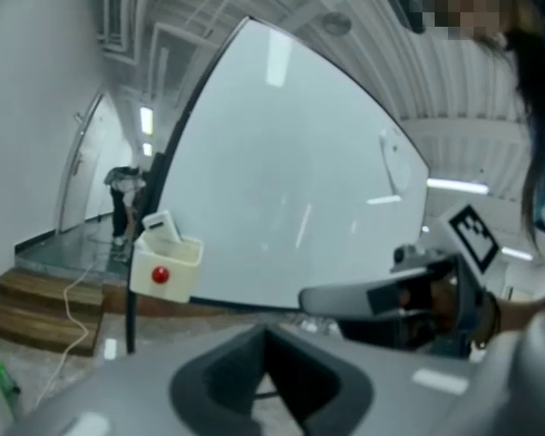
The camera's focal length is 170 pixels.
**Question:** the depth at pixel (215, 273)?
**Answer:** 0.381 meters

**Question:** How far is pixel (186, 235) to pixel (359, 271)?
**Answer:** 0.592 meters

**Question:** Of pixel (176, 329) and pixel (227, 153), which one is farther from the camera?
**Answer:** Pixel (176, 329)

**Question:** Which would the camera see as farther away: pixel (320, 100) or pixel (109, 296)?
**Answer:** Pixel (109, 296)

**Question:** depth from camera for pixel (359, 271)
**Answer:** 0.576 meters

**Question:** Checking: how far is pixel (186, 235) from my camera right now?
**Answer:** 0.354 meters

